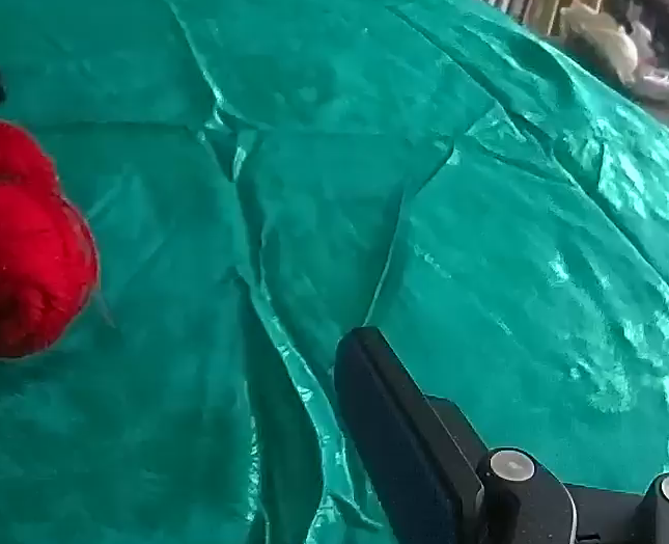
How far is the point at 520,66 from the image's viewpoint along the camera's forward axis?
22.63 inches

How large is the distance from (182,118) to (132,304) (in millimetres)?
156

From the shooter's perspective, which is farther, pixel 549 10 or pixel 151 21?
pixel 549 10

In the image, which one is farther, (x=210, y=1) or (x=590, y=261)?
(x=210, y=1)

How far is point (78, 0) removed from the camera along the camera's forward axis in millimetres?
478

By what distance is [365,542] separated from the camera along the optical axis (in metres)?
0.192

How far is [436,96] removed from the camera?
477 millimetres

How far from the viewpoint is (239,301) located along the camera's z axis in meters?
0.259

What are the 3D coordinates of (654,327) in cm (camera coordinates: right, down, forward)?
(17.6, 3.5, 31.7)

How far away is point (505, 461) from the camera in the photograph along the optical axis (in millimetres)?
84

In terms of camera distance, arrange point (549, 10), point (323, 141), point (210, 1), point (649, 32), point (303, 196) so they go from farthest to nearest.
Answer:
1. point (549, 10)
2. point (649, 32)
3. point (210, 1)
4. point (323, 141)
5. point (303, 196)

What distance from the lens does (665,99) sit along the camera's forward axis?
774 mm

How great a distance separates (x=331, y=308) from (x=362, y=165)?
12.4cm

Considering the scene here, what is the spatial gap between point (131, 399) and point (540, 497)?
0.161m

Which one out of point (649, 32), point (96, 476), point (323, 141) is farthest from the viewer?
point (649, 32)

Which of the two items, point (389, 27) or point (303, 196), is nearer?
point (303, 196)

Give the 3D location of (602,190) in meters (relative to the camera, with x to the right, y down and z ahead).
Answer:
(0.190, -0.047, 0.419)

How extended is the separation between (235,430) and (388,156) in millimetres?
220

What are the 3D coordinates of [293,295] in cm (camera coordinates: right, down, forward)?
(-1.7, 1.0, 26.9)

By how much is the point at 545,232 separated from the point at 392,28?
310 mm

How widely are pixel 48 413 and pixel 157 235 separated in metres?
0.106

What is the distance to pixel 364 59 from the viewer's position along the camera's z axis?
50.2 cm

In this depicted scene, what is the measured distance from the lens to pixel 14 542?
0.157 m
